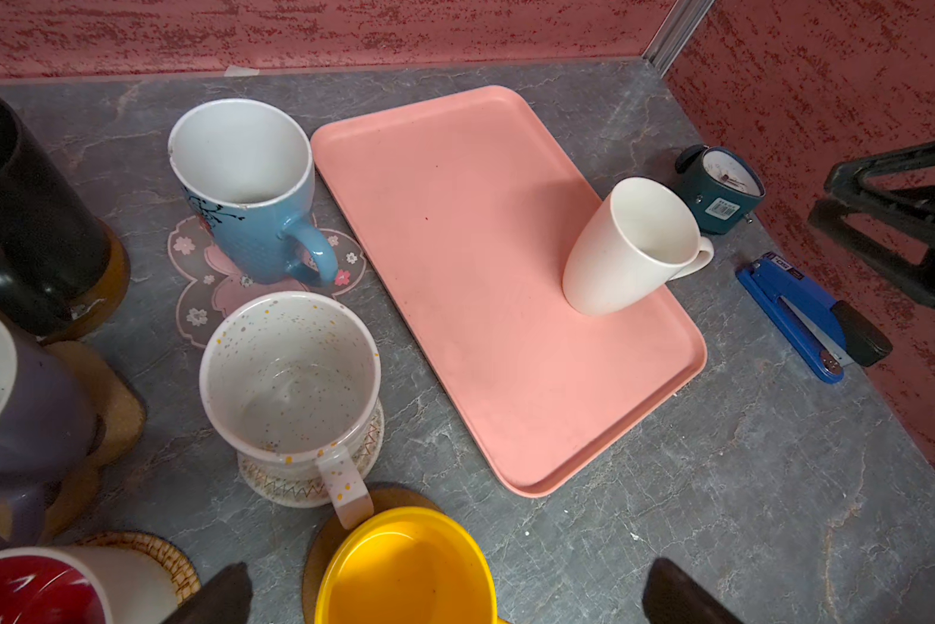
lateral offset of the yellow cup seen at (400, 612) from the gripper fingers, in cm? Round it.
3 centimetres left
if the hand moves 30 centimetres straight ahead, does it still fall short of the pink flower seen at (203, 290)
No
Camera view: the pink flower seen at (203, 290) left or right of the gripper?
Left
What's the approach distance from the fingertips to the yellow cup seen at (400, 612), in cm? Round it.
10 centimetres
